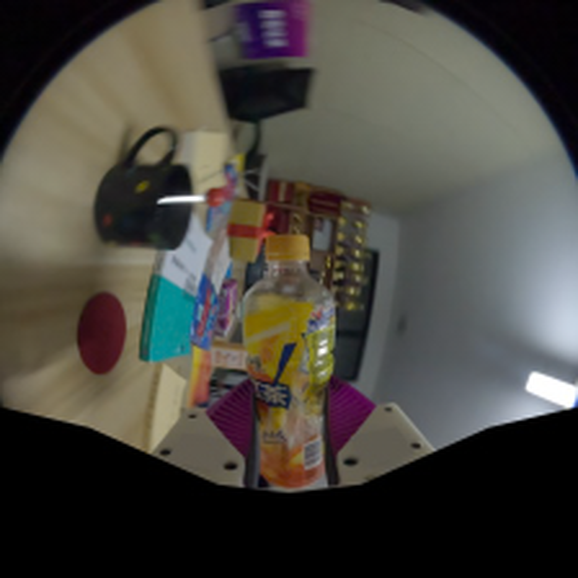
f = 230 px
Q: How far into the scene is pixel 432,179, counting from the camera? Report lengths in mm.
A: 2001 millimetres.
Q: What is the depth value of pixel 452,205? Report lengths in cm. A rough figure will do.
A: 213 centimetres.
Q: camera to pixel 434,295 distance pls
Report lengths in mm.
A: 2536 millimetres.
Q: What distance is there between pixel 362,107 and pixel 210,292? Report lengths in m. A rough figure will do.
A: 1.81 metres.
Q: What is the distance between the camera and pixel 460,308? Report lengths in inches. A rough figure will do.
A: 79 inches.
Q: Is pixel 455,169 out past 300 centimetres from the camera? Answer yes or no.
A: No.
